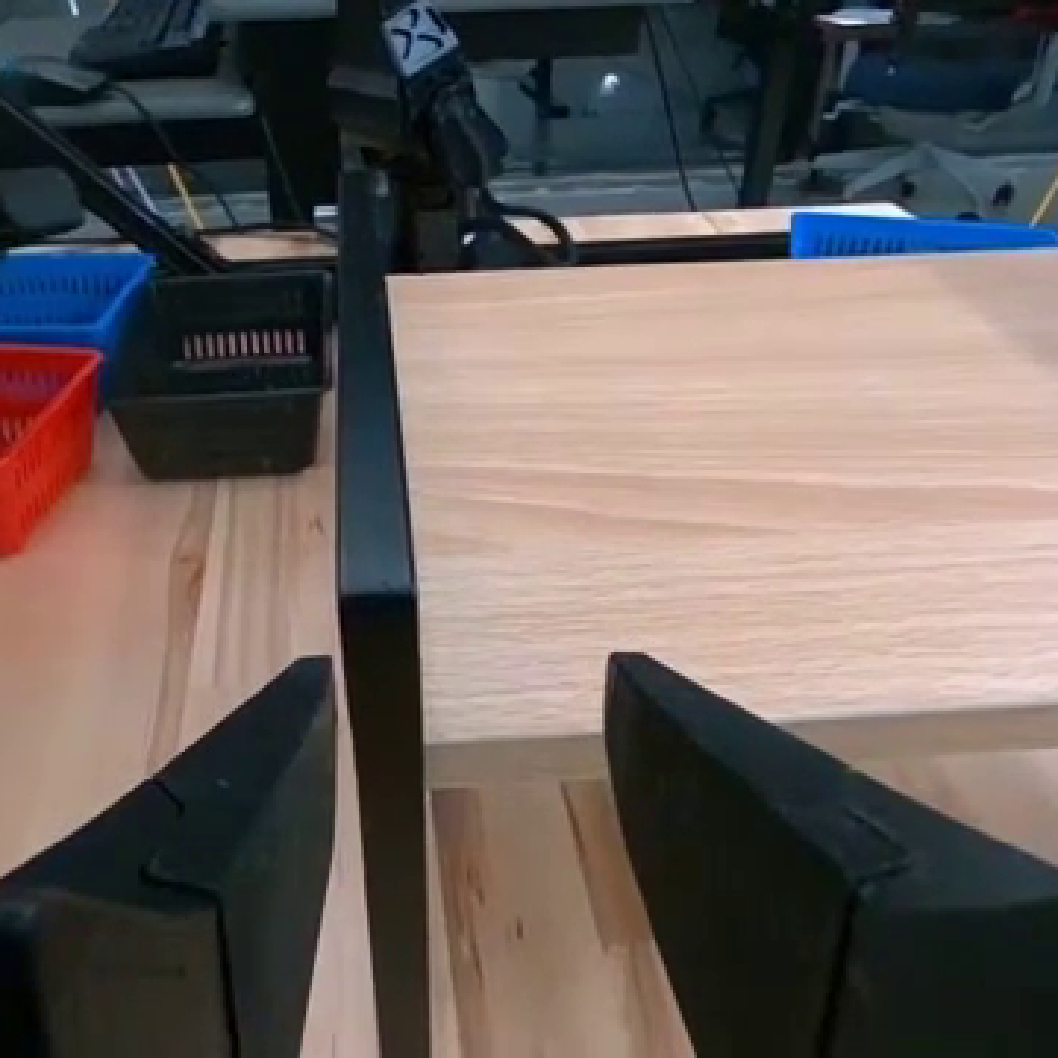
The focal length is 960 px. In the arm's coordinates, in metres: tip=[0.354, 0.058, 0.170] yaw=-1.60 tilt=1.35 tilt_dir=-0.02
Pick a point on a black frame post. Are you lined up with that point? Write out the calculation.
Black frame post: pixel (374, 589)
Spot straight below the gripper: (483, 900)
Error right in the picture: about -0.014 m
Error up in the picture: about 0.026 m
Picture right, in the arm's axes = (cos(yaw), sin(yaw)) = (cos(-1.60), sin(-1.60)) = (-0.029, -1.000)
Picture up, in the arm's axes = (-sin(yaw), cos(yaw)) = (1.000, -0.029)
Move = error right * picture right + error up * picture up = -0.014 * (-0.029, -1.000) + 0.026 * (1.000, -0.029) = (0.026, 0.013) m
Goal = tip + move = (0.354, 0.058) + (0.026, 0.013) = (0.380, 0.071) m
Distance to move = sqrt(0.026^2 + 0.013^2) = 0.029 m
Lined up (within 0.02 m)? 0.029 >= 0.02, so no
